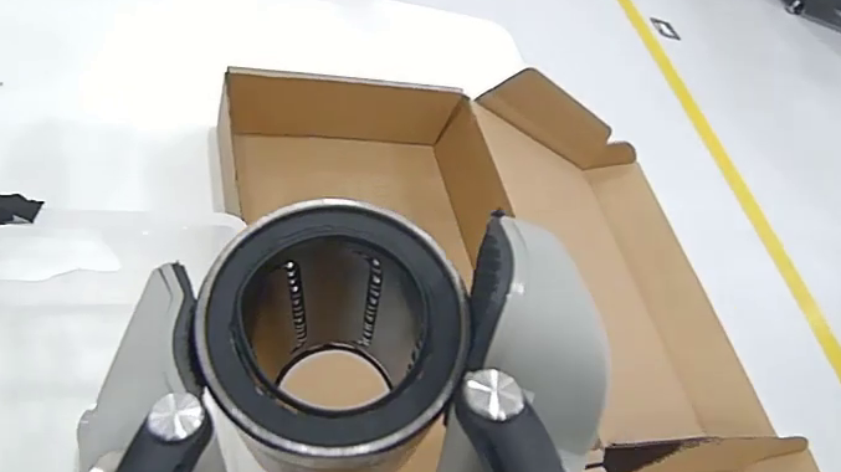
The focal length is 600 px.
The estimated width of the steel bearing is 5 centimetres.
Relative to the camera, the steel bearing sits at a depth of 10 centimetres.
